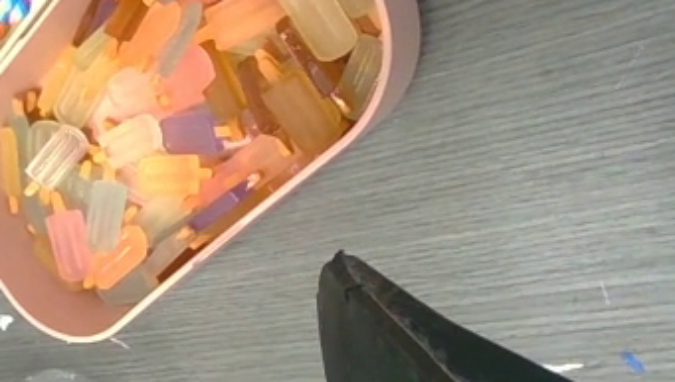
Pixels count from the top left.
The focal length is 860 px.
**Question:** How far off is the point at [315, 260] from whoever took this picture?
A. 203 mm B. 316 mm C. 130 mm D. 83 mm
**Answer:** B. 316 mm

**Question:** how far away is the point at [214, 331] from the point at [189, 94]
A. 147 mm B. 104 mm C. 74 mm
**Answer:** B. 104 mm

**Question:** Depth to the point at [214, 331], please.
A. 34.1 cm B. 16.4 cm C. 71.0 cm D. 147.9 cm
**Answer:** A. 34.1 cm

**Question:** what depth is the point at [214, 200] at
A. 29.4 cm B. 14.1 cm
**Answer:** A. 29.4 cm

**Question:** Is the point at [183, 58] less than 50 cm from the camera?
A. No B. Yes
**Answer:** B. Yes

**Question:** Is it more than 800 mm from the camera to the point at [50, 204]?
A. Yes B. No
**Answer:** B. No

